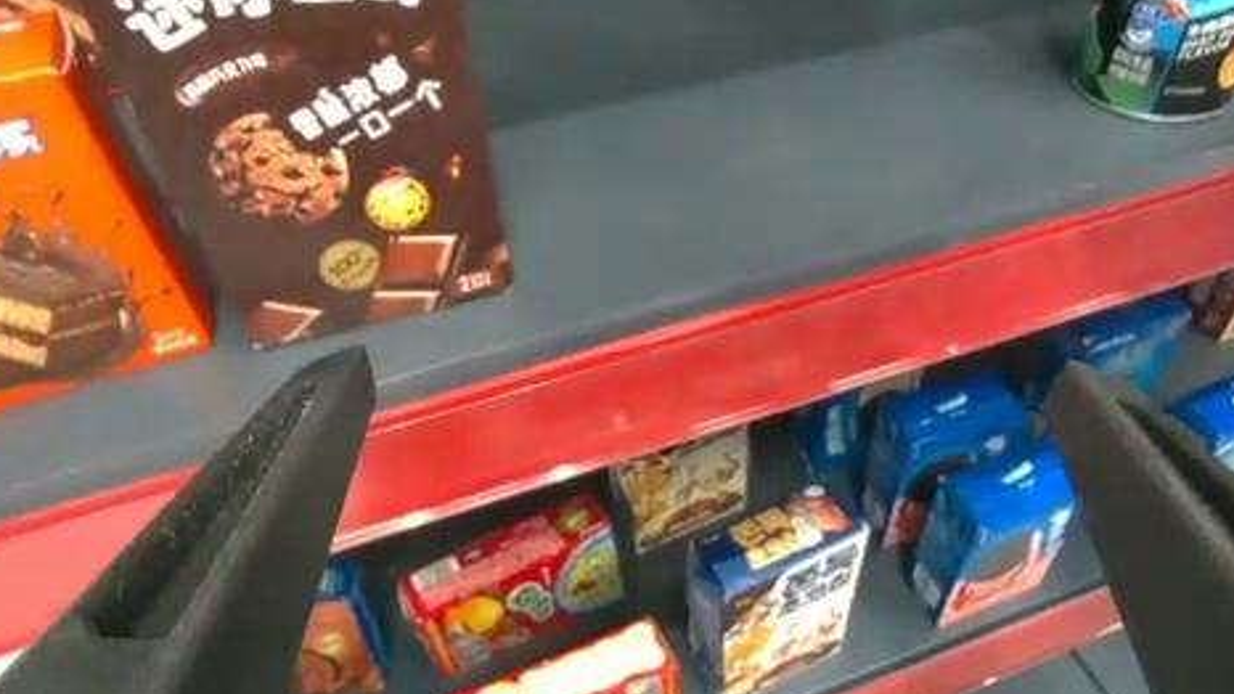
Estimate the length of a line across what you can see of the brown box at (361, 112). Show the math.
Physical span ≈ 8.2 cm
Endpoints: (152, 149), (475, 93)
Span in pixels = √((475 − 152)² + (149 − 93)²) = 328 px
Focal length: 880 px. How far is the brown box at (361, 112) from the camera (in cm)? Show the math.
Distance from the camera = focal length × physical span / span in pixels = 880 × 8.2 / 328 = 22.0 cm
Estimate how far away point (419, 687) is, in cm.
60.3
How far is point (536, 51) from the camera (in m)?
0.409
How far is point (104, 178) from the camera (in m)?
0.224
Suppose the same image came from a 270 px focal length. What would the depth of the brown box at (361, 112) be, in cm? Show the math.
Distance from the camera = focal length × physical span / span in pixels = 270 × 8.2 / 328 = 6.8 cm
